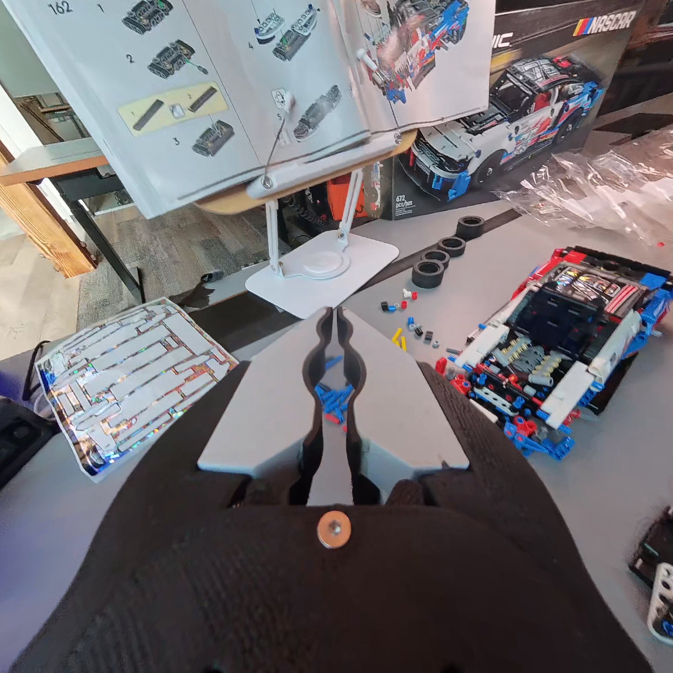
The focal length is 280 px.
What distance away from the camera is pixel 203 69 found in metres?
0.240

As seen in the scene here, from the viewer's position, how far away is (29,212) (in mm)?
1677

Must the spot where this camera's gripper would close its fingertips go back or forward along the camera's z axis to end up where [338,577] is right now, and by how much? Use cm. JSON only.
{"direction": "back", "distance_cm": 10.8}

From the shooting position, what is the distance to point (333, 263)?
45.2cm

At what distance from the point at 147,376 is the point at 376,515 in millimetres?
334

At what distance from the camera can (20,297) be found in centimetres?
183.3

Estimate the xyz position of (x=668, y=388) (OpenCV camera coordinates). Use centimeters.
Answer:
(30.7, 4.8, 26.1)

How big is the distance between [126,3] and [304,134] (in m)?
0.154

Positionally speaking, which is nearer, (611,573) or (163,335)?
(611,573)

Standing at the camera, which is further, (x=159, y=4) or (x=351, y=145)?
(x=351, y=145)

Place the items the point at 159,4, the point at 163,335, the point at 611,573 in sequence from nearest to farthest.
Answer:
1. the point at 611,573
2. the point at 159,4
3. the point at 163,335

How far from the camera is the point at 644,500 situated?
0.669 ft

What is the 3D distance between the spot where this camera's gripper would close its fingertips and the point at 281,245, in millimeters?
1966

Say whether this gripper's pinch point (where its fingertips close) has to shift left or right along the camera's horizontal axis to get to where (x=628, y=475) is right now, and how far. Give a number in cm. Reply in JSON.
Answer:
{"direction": "right", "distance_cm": 22.3}

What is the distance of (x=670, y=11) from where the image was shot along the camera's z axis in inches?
115.64

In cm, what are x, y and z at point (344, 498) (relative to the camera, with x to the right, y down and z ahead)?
(0.6, 12.8, 22.3)

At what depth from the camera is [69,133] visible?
3039mm

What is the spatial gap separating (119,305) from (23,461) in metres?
1.732

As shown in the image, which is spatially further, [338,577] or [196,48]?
[196,48]

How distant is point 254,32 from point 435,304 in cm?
33.4

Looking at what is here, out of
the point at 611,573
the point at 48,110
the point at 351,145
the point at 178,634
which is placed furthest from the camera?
the point at 48,110

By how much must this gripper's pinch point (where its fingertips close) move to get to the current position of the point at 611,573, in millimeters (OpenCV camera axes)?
(174, 164, 26)

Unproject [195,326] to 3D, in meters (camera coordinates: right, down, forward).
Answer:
(-0.183, -0.012, 0.366)

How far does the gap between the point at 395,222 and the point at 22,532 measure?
62.5 centimetres

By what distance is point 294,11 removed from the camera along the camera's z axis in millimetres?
264

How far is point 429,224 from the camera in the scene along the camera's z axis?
1.765 ft

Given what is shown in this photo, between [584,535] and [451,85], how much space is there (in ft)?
1.783
